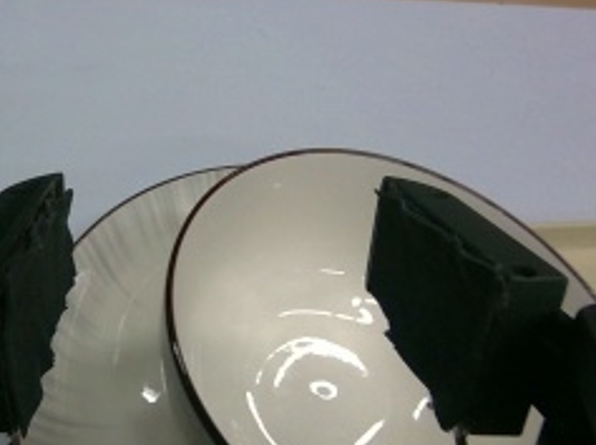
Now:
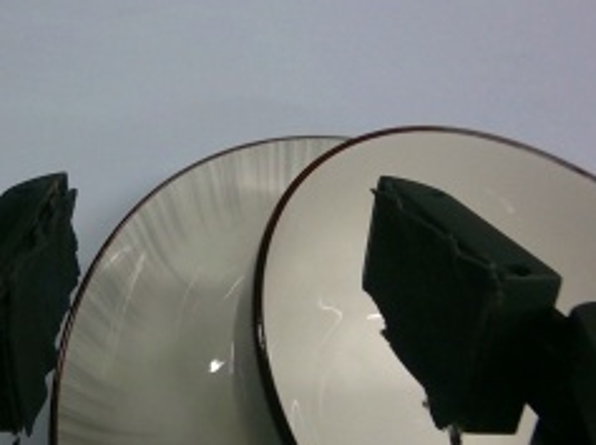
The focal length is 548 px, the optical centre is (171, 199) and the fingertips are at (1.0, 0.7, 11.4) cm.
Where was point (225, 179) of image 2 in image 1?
[164, 207]
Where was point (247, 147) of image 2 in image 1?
[184, 177]
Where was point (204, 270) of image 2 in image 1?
[150, 285]
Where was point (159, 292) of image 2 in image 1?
[109, 304]
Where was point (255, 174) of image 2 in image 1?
[191, 202]
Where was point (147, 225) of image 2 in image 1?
[95, 247]
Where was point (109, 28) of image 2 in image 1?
[66, 84]
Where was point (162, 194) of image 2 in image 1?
[108, 221]
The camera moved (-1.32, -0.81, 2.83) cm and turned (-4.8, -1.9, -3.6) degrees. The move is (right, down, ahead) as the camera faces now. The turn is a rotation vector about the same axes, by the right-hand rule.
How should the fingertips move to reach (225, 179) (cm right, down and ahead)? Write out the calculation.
Same point in image 1: (164, 207)
Lens distortion: small
With the camera's turn undone = (164, 207) rotated by (4.8, 1.9, 3.6) degrees = (183, 161)
Parallax in x = 183 - 225 = -42 px
Pixels from centre = 183 - 171 = 12 px
Depth = (focal length × move right - pixels from centre × move ahead) / parallax = (548 × (-1.32) - 12 × 2.83) / (-42) = (-723.36 - 33.96) / (-42) = -757.32 / (-42) = 18.0 cm
Right of the camera = (x - centre x) × depth / focal length = (225 - 171) × 18.0 / 548 = 1.8 cm
Down from the camera = (y - centre y) × depth / focal length = (179 - 199) × 18.0 / 548 = -0.7 cm
Offset = (right, down, depth) - fingertips = (1.8, -0.7, 18.0) - (1.0, 0.7, 11.4) = (0.8, -1.4, 6.6) cm
Between the fingers? no
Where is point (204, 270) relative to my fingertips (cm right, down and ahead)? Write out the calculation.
Same point in image 1: (150, 285)
Lens distortion: small
With the camera's turn undone = (150, 285) rotated by (4.8, 1.9, 3.6) degrees = (164, 238)
Parallax in x = 164 - 204 = -40 px
Pixels from centre = 164 - 171 = -7 px
Depth = (focal length × move right - pixels from centre × move ahead) / parallax = (548 × (-1.32) - (-7) × 2.83) / (-40) = (-723.36 - (-19.81)) / (-40) = -703.55 / (-40) = 17.6 cm
Right of the camera = (x - centre x) × depth / focal length = (204 - 171) × 17.6 / 548 = 1.1 cm
Down from the camera = (y - centre y) × depth / focal length = (270 - 199) × 17.6 / 548 = 2.3 cm
Offset = (right, down, depth) - fingertips = (1.1, 2.3, 17.6) - (1.0, 0.7, 11.4) = (0.1, 1.6, 6.2) cm
Between the fingers? no
